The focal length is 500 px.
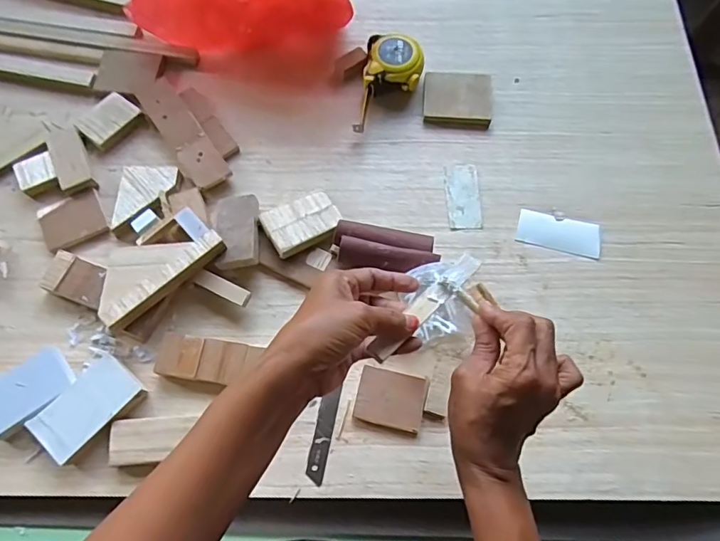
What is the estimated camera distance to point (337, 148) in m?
0.593

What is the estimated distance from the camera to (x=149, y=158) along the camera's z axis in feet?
1.930

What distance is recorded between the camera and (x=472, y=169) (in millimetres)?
575

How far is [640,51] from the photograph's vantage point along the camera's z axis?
62.2 cm

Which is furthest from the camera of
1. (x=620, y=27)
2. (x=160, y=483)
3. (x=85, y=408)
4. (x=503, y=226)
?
(x=620, y=27)

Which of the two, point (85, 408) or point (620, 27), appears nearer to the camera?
point (85, 408)

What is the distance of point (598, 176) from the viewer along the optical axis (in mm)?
568

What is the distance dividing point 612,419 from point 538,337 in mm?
199

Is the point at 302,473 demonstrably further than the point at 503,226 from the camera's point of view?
No

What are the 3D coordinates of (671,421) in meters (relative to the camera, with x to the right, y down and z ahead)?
(0.294, 0.143, 0.472)

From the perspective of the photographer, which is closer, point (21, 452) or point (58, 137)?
point (21, 452)

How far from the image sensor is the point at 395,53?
588 millimetres

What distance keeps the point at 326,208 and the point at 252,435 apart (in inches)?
11.63

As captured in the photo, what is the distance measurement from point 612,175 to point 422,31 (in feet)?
0.993

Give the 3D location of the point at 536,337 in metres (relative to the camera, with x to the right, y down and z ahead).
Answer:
(0.121, 0.046, 0.343)

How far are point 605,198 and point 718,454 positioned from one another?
274 mm

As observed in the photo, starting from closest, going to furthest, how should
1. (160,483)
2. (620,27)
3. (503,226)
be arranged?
(160,483), (503,226), (620,27)

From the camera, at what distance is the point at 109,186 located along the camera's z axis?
57.5 cm

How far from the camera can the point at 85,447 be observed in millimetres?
453

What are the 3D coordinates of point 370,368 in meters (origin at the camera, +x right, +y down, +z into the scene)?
(0.010, 0.096, 0.488)

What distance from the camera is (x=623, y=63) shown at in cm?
62.1

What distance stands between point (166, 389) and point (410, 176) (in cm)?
34.8

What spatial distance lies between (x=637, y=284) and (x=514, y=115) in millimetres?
241
